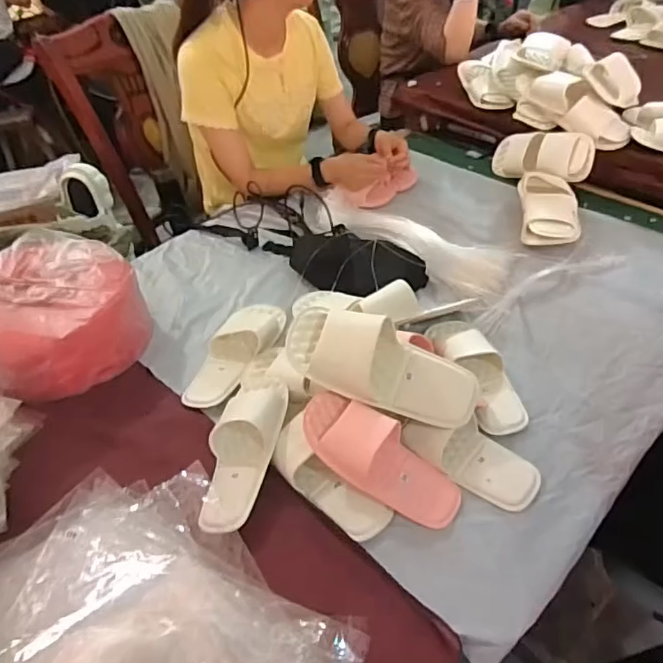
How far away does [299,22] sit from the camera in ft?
4.012

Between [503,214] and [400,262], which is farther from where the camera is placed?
[503,214]

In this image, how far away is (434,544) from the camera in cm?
61.0

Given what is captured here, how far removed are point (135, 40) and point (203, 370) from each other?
0.971 metres

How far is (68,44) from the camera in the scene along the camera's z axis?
128.4cm

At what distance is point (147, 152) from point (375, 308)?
999 mm

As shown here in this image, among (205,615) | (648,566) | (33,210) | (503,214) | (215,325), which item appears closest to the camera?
(205,615)

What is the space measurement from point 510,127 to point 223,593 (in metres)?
1.108

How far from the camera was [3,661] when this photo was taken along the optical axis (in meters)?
0.544

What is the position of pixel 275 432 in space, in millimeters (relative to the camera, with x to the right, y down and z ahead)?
(-74, 139, 718)

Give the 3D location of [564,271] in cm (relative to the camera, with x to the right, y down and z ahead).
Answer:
(42.2, -10.8, 92.2)

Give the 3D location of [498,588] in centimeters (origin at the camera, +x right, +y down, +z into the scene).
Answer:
(19.3, 29.6, 57.1)

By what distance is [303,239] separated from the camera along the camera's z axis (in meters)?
1.028

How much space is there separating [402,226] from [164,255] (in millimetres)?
478

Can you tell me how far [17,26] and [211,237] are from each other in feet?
5.197

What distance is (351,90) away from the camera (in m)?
1.919

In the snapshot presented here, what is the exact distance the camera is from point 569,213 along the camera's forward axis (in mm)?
998

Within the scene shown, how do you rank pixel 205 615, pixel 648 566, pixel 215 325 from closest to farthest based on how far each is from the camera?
pixel 205 615
pixel 648 566
pixel 215 325

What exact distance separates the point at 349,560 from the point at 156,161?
1.255 m

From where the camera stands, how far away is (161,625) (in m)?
0.545

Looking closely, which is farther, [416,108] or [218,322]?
[416,108]

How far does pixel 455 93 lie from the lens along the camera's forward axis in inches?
51.67
